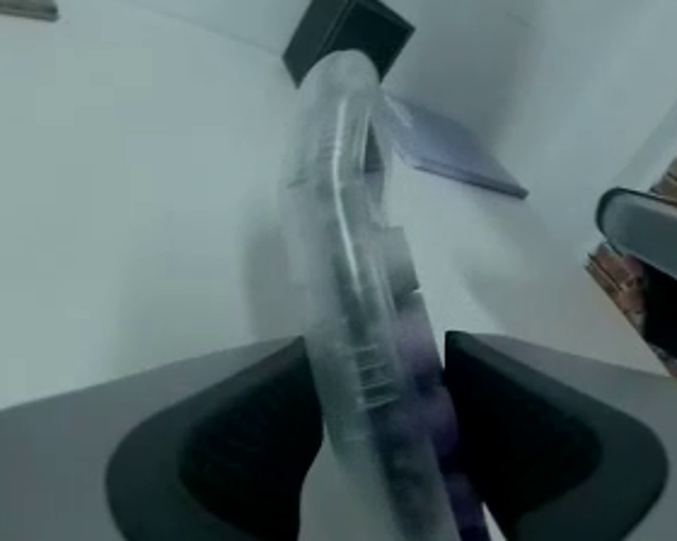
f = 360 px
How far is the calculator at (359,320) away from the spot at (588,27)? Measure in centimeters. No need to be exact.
Approximately 81 cm.
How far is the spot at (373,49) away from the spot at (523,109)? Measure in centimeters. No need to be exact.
Approximately 46 cm.
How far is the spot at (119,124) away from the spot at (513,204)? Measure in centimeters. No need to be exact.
Approximately 49 cm.
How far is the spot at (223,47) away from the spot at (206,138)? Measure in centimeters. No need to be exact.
Approximately 19 cm.
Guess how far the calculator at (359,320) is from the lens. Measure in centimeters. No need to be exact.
That's 8 cm.
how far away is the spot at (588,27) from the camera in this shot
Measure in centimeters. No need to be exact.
51 cm.
